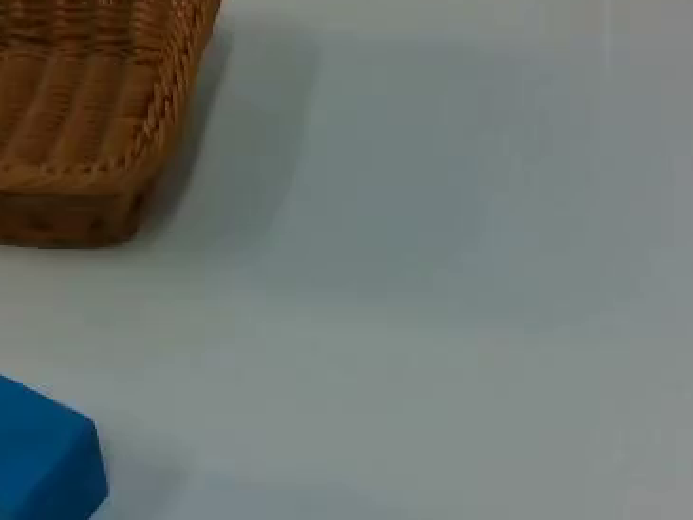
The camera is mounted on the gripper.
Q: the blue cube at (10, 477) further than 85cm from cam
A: No
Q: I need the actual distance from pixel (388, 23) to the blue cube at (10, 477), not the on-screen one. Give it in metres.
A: Estimated: 0.388m.
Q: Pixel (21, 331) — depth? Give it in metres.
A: I'd estimate 0.515m.
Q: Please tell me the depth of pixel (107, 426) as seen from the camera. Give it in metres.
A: I'd estimate 0.479m.
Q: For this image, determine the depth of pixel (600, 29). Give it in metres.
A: I'd say 0.693m.
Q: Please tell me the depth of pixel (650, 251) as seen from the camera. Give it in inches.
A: Somewhere near 22.2in.
